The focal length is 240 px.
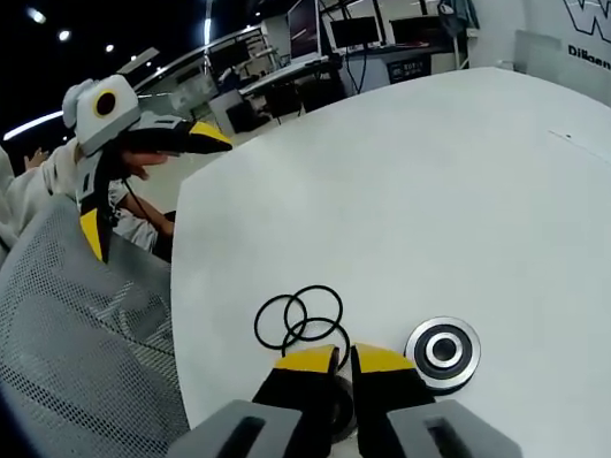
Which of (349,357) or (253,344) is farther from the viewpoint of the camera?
(253,344)

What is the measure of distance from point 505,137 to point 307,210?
11.55 inches

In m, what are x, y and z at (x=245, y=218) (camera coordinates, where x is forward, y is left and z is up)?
(0.286, 0.072, 0.013)

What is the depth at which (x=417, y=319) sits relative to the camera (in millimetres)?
134

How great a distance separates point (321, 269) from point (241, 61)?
142.85 inches

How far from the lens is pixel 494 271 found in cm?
13.2

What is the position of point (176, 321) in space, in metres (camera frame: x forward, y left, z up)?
(0.202, 0.128, -0.088)

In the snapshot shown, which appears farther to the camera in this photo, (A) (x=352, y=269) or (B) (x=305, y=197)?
(B) (x=305, y=197)

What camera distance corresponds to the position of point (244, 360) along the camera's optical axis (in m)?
0.153

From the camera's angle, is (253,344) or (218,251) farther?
(218,251)

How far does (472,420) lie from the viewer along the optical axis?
40mm

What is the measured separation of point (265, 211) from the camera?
28.0cm

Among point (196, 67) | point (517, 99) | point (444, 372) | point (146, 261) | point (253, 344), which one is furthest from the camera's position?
point (196, 67)

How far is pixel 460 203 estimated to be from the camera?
0.187m

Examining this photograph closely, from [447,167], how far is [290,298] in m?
0.211

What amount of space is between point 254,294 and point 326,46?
27.39 inches

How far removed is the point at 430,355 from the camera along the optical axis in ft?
0.323

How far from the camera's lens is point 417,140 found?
0.291m

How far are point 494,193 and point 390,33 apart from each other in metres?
4.049

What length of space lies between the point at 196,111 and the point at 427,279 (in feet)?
18.774

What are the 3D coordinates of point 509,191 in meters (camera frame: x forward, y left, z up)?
(0.173, -0.194, 0.038)

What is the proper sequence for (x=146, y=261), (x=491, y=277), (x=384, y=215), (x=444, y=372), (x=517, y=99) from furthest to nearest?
(x=517, y=99)
(x=146, y=261)
(x=384, y=215)
(x=491, y=277)
(x=444, y=372)

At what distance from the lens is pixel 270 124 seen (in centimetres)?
332.4
